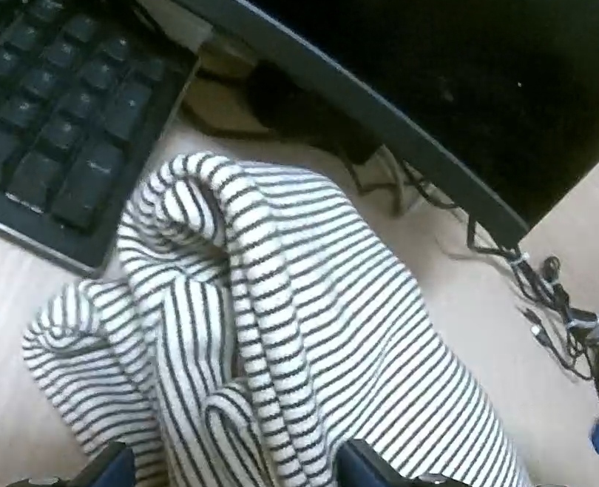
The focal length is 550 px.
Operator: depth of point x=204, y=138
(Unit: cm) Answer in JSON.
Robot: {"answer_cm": 31.9}
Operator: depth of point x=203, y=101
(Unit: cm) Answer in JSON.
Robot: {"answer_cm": 33.4}
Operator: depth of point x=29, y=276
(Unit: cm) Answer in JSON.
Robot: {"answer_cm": 17.8}
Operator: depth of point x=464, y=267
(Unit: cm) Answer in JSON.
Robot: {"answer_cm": 46.6}
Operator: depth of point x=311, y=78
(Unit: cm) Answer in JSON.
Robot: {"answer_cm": 23.4}
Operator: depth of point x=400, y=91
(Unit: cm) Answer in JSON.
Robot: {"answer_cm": 23.8}
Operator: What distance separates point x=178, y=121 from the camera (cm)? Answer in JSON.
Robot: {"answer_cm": 31.2}
